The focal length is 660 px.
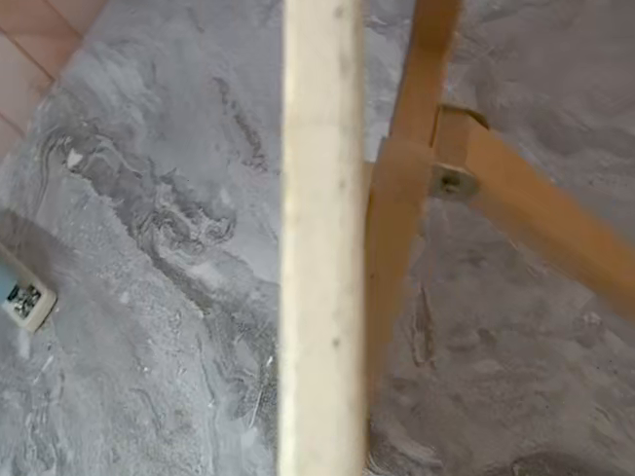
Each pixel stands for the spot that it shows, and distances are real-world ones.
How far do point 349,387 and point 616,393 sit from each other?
33.8 cm

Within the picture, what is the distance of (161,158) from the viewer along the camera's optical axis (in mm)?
617

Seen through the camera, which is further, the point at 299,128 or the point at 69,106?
the point at 69,106

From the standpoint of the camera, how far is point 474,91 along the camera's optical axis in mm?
493

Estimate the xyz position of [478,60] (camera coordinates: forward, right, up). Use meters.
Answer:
(0.504, 0.118, 0.116)

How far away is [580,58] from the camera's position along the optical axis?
1.515ft

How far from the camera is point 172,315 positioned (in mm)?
526

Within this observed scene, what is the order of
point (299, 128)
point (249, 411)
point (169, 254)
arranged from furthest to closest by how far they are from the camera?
1. point (169, 254)
2. point (249, 411)
3. point (299, 128)

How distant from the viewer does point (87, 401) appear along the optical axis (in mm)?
523

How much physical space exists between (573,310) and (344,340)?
0.355m

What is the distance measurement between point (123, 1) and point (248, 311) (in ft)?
1.360

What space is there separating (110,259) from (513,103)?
1.164 ft

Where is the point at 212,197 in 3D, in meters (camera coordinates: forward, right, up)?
(0.567, -0.089, 0.028)

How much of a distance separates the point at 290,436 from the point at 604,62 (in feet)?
1.480

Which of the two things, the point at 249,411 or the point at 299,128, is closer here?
the point at 299,128

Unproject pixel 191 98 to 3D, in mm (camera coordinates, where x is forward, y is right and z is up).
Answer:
(634, -116, 113)

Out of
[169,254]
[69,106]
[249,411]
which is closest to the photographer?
[249,411]

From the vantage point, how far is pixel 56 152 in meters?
0.694

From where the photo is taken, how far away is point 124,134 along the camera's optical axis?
0.657m

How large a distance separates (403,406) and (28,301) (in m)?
0.370

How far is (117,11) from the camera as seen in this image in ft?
2.469

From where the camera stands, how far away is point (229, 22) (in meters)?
0.658

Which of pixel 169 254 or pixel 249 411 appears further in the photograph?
pixel 169 254
